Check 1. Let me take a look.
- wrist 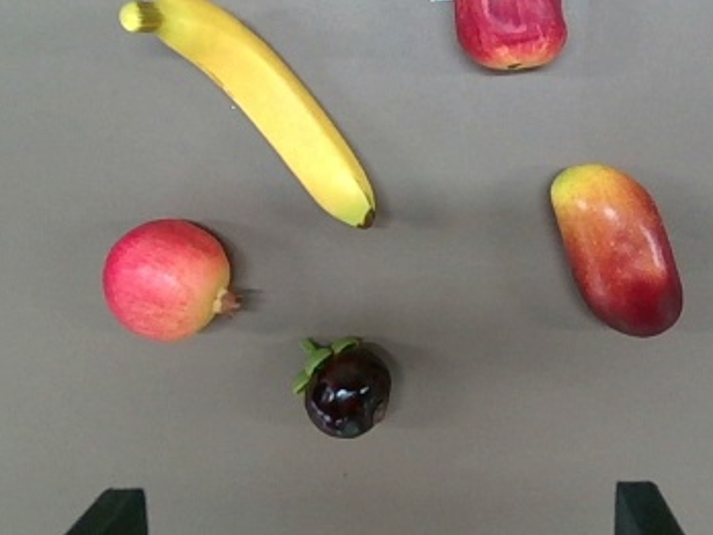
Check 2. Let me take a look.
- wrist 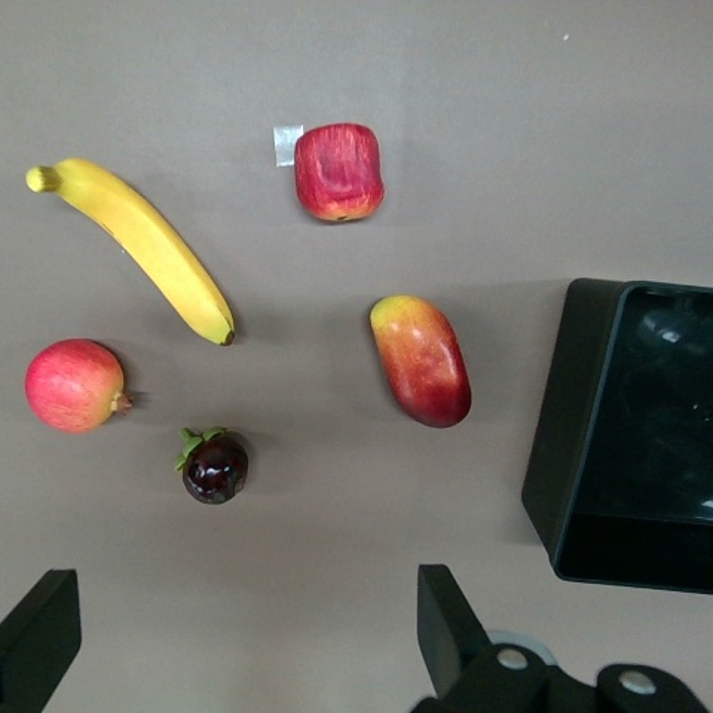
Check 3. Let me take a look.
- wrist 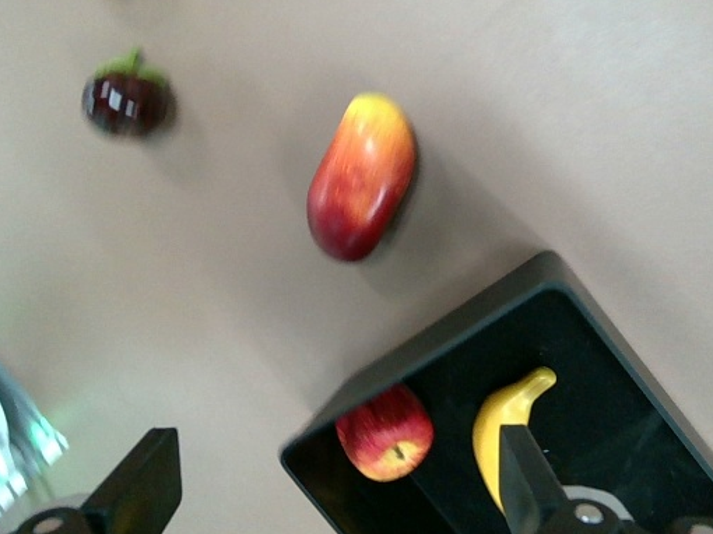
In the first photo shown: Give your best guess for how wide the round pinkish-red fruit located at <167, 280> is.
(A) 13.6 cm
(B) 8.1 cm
B
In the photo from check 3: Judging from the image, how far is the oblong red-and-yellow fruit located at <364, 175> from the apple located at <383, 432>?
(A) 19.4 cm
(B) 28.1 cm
A
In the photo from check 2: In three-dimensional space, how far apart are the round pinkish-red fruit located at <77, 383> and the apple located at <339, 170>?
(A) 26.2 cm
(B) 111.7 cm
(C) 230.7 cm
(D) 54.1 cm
A
